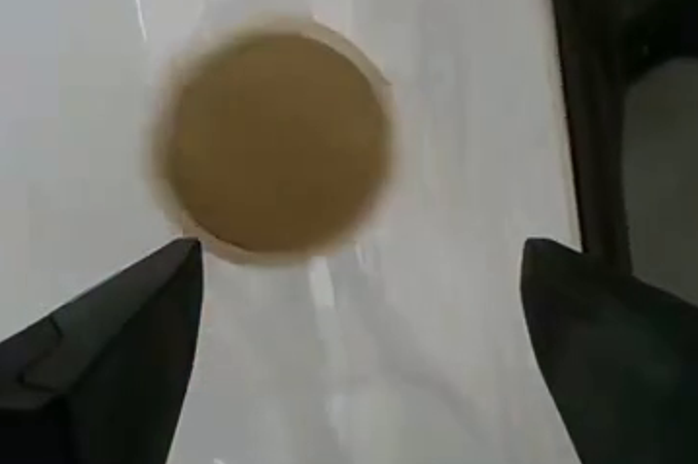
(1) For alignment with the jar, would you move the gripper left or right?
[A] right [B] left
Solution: B
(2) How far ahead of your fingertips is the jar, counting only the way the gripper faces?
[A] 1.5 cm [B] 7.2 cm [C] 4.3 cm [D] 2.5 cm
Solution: C
